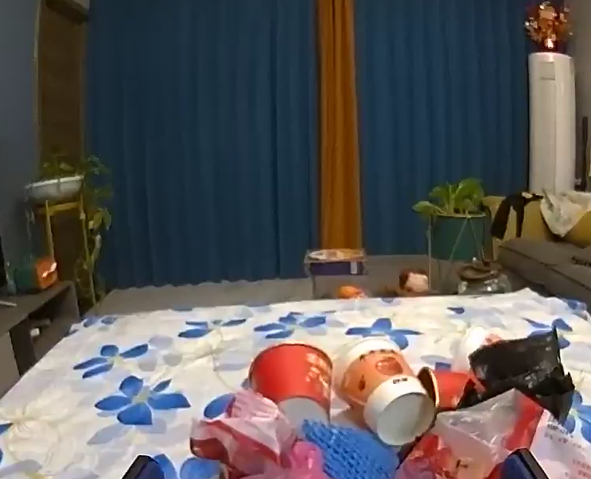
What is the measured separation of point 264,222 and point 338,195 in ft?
1.82

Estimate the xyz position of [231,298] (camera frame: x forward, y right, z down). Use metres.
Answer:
(3.093, -0.416, 0.371)

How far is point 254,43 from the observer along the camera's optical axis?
330.1 cm

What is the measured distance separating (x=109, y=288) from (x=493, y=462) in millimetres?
3634

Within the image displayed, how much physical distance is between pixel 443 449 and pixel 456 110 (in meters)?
3.51

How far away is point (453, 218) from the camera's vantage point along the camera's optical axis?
58.89 inches

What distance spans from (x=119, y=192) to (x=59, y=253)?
1.18 meters

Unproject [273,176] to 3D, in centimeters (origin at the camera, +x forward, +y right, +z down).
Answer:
(342.9, -15.9, -44.9)

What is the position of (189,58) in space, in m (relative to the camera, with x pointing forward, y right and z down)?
(3.309, -0.770, -1.340)

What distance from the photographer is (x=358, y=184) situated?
343.6 centimetres

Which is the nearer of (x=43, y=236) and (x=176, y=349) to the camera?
(x=176, y=349)

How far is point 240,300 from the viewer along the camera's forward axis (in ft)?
9.96

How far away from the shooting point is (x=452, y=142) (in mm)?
3396

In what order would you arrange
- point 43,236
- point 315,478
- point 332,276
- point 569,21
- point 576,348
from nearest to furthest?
point 315,478, point 576,348, point 332,276, point 43,236, point 569,21

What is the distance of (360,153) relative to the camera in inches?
134.32

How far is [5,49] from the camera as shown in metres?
2.10

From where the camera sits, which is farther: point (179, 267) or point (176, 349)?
point (179, 267)

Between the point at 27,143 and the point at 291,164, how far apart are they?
1.78m

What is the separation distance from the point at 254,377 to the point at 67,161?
239.4 cm

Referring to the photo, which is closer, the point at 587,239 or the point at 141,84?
the point at 587,239

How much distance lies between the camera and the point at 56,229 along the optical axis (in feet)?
7.58

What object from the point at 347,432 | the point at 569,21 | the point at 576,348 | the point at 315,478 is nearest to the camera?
the point at 315,478

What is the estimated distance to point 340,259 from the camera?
1.98 metres
